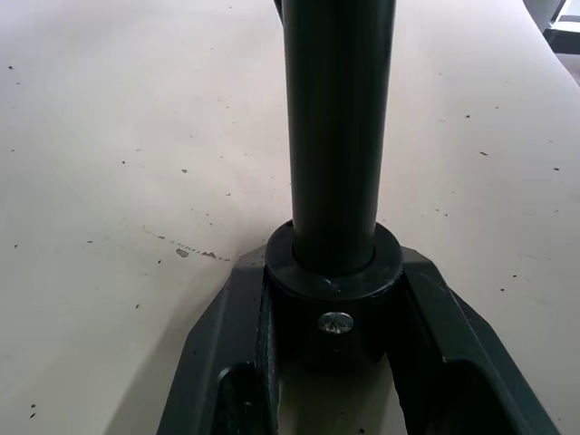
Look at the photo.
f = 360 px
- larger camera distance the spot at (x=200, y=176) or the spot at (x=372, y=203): The spot at (x=200, y=176).
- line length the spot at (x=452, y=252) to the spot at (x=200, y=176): 0.092m.
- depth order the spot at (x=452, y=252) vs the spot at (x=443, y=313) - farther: The spot at (x=452, y=252).
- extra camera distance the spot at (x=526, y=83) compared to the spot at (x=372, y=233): 0.123m.
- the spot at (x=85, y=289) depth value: 0.102m.
